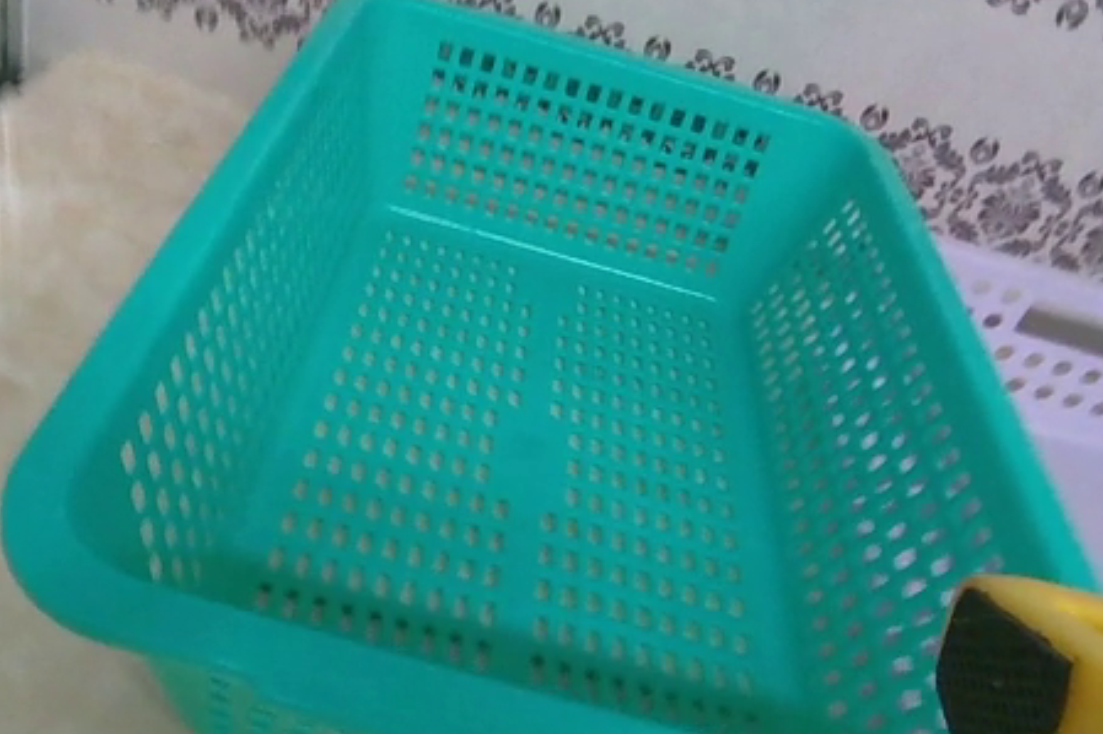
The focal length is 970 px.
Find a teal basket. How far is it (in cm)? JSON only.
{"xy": [536, 455], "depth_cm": 38.0}
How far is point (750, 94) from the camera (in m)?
0.462
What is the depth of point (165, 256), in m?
0.264
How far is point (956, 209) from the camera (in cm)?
52.2
